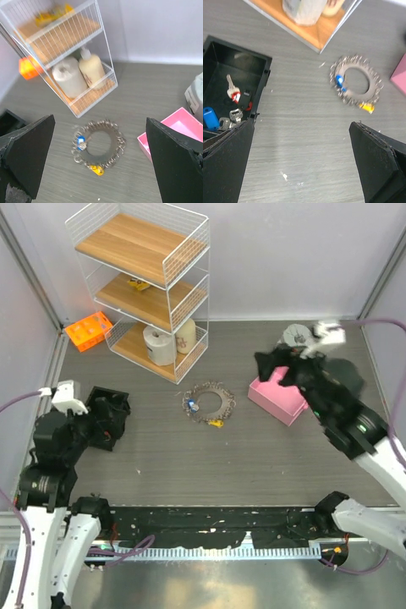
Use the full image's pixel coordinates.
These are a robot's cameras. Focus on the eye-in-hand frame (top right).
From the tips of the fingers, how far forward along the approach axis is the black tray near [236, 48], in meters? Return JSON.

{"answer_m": 0.199}

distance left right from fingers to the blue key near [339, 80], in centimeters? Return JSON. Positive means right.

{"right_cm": 9.4}

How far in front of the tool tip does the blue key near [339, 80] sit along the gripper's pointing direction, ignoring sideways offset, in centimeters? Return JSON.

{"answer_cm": 25.8}

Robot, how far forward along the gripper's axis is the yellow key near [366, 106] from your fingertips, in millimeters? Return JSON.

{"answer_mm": 211}

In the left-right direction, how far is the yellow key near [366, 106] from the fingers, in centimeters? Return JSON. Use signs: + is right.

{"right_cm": 17.0}

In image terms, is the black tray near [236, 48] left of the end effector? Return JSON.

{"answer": true}

